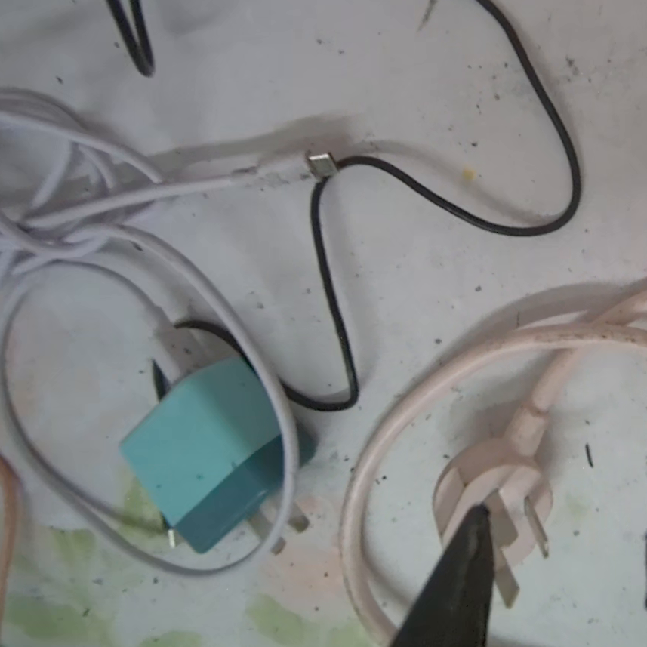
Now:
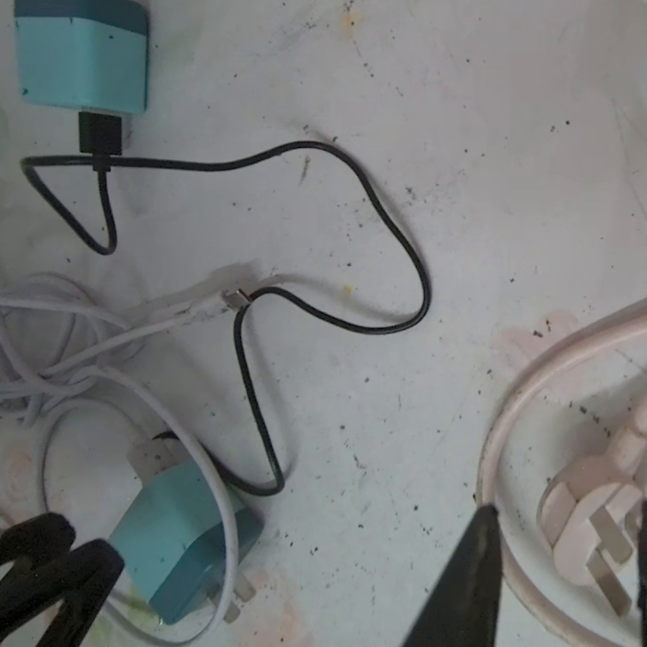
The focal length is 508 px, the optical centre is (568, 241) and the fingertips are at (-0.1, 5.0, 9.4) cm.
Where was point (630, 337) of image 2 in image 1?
out of view
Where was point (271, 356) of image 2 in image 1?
[352, 244]
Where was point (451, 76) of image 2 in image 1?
out of view
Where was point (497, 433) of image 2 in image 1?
[636, 370]
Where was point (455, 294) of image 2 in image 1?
[610, 201]
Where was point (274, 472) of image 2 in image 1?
[348, 385]
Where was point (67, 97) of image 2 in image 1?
out of view
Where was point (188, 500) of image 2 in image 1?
[234, 409]
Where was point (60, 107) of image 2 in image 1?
out of view
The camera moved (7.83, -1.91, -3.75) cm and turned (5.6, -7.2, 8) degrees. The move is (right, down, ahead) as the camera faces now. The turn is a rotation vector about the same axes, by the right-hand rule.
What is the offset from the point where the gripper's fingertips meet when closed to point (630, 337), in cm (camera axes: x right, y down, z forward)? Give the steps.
Match in image 1: out of view, so can't triangulate
Depth ≈ 18.0 cm
Right of the camera ≈ 2.2 cm
Down from the camera ≈ 3.2 cm
Offset = (right, down, depth) − fingertips = (2.2, 3.2, 18.0) − (-0.1, 5.0, 9.4) = (2.3, -1.8, 8.6) cm
If I closed now, would that point be between the fingertips? no
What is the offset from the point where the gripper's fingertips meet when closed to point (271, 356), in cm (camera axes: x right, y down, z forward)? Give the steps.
Match in image 1: (352, 244)
Lens distortion: small
With the camera's turn undone = (352, 244) rotated by (-5.6, 7.2, -8) degrees = (428, 317)
Parallax in x = 428 − 271 = 157 px
Pixels from centre = 428 − 568 = -140 px
Depth = (focal length × move right − pixels from centre × move ahead) / parallax = (508 × 7.83 − (-140) × (-3.75)) / 157 = (3977.64 − 525) / 157 = 3452.64 / 157 = 22.0 cm
Right of the camera ≈ -12.9 cm
Down from the camera ≈ 4.6 cm
Offset = (right, down, depth) − fingertips = (-12.9, 4.6, 22.0) − (-0.1, 5.0, 9.4) = (-12.8, -0.4, 12.6) cm
If I closed now, would that point be between the fingertips? no
